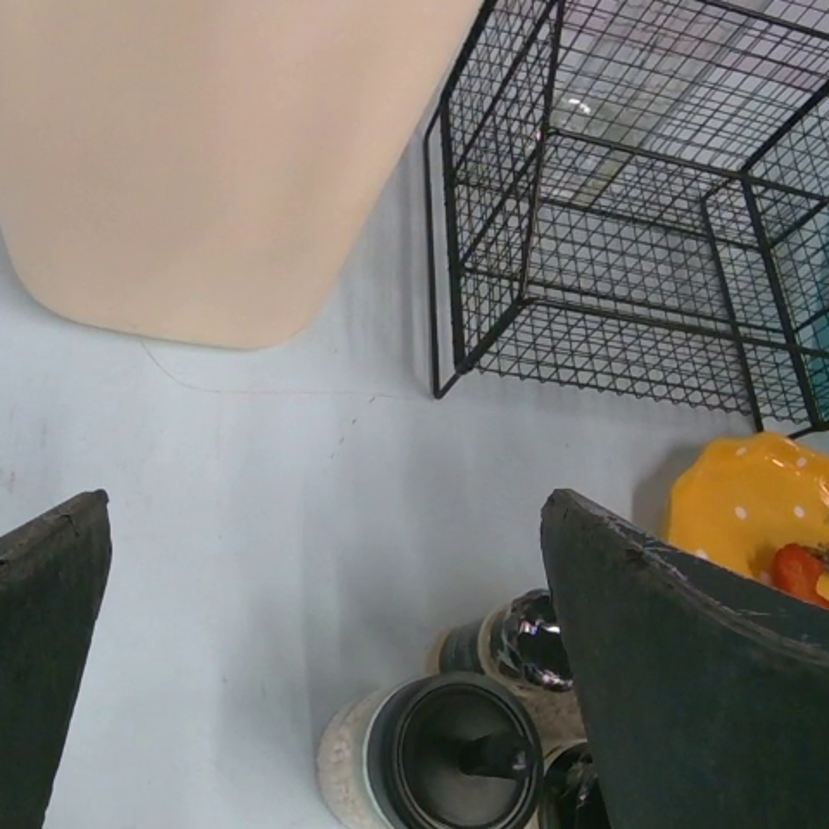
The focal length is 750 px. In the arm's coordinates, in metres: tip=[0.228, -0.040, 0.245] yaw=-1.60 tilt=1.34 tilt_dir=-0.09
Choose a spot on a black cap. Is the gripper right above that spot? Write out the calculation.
Black cap: at (456, 769)
Going straight down, the gripper lands at: (212, 671)
Gap right in the picture ≈ 0.078 m
Gap up in the picture ≈ -0.046 m
Picture right, in the arm's axes = (cos(yaw), sin(yaw)) = (cos(-1.60), sin(-1.60)) = (-0.029, -1.000)
Picture up, in the arm's axes = (-sin(yaw), cos(yaw)) = (1.000, -0.029)
Move = gap right * picture right + gap up * picture up = 0.078 * (-0.029, -1.000) + (-0.046) * (1.000, -0.029) = (-0.048, -0.077) m
Goal = tip + move = (0.228, -0.040) + (-0.048, -0.077) = (0.180, -0.117) m
Distance to move = sqrt((-0.048)^2 + (-0.077)^2) = 0.091 m
Lined up (within 0.02 m)? 0.091 >= 0.02, so no
